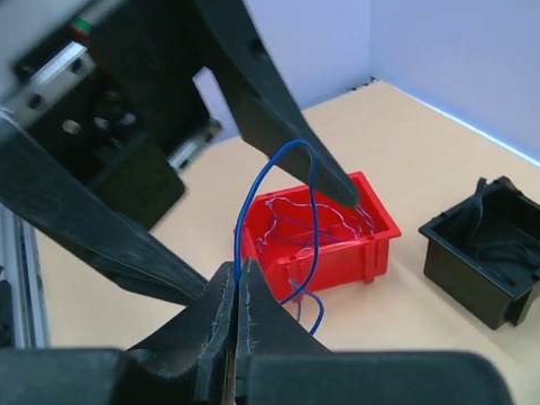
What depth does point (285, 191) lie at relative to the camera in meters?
0.557

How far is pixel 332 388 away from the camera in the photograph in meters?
0.032

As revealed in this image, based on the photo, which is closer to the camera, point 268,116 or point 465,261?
point 268,116

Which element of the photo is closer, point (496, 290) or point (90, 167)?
point (90, 167)

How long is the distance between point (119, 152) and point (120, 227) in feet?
0.126

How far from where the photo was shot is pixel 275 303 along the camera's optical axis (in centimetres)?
10.2

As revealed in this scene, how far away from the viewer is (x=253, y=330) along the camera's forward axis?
0.085 meters

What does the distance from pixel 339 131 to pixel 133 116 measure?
0.629 meters

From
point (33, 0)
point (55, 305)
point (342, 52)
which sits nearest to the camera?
point (33, 0)

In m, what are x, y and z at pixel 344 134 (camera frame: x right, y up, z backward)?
(0.128, 0.118, -0.777)

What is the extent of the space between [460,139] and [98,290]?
59.6cm

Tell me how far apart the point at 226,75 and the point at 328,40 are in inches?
28.20

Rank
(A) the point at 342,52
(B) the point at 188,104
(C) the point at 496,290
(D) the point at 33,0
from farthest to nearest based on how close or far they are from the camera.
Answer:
(A) the point at 342,52 → (C) the point at 496,290 → (B) the point at 188,104 → (D) the point at 33,0

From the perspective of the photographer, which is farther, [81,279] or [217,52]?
[81,279]

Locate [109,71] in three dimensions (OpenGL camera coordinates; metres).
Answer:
(-0.061, 0.049, -0.166)

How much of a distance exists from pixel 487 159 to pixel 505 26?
0.188 m

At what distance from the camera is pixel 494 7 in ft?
2.059

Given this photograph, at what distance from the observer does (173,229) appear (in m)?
0.650

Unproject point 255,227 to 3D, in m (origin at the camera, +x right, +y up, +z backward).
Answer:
(-0.019, -0.032, -0.574)

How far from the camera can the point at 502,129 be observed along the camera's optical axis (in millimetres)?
699

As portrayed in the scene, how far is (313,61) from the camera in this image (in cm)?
85.9

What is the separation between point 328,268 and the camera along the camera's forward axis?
499 millimetres

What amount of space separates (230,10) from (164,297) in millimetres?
126
